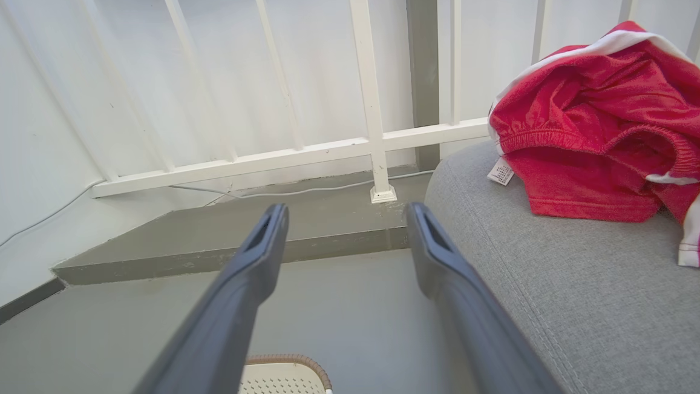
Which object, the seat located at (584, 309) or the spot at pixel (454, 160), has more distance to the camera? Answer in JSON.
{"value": "spot at pixel (454, 160)"}
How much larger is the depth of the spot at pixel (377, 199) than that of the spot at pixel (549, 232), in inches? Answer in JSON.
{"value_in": 22.0}
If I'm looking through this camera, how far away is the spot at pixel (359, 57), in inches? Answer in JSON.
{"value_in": 26.1}
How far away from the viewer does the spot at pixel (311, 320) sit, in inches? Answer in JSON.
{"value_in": 25.4}
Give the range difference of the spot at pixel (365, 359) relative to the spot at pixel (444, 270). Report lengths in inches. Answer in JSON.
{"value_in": 18.9}
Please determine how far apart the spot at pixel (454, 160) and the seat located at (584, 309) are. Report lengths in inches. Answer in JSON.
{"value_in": 11.3}
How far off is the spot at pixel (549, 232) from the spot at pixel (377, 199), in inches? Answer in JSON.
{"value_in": 22.4}
